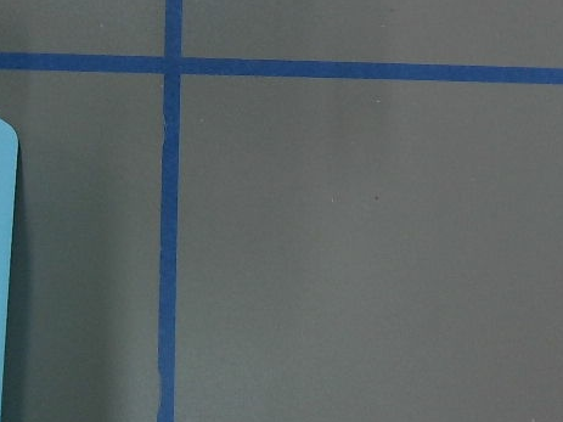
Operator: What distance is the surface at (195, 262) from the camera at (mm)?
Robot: From where the picture was taken, the surface at (195, 262) is about 336mm away.
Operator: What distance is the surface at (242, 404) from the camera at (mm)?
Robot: From where the picture was taken, the surface at (242, 404) is about 343mm away.
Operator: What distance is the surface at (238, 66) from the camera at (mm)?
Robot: From where the picture was taken, the surface at (238, 66) is about 335mm away.
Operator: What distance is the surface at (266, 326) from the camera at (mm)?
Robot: From where the picture was taken, the surface at (266, 326) is about 344mm away.
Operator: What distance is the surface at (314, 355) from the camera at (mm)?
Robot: From where the picture was taken, the surface at (314, 355) is about 348mm away.
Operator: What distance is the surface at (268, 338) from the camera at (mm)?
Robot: From where the picture was taken, the surface at (268, 338) is about 344mm away.
